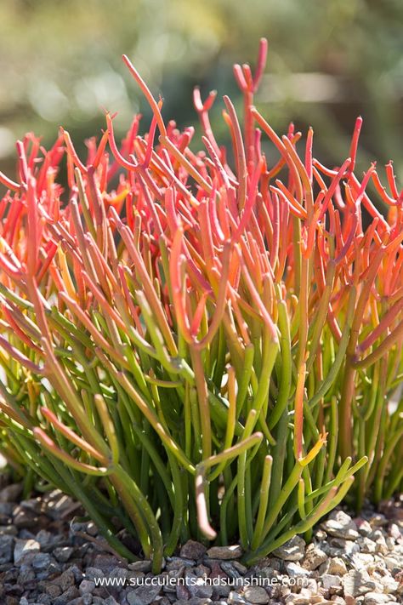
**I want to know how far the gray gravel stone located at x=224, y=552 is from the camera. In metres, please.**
Roughly 0.931 metres

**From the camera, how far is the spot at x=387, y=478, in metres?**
Roughly 1.084 metres

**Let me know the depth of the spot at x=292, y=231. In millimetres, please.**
Roughly 966 millimetres

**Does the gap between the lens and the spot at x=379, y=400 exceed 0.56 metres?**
Yep

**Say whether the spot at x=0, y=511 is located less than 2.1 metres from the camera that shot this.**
Yep

